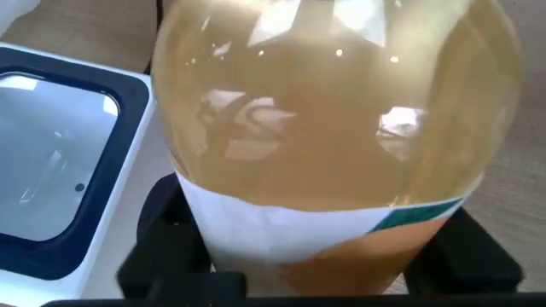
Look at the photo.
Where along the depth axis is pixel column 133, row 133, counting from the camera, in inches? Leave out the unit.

6

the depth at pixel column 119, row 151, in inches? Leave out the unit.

6

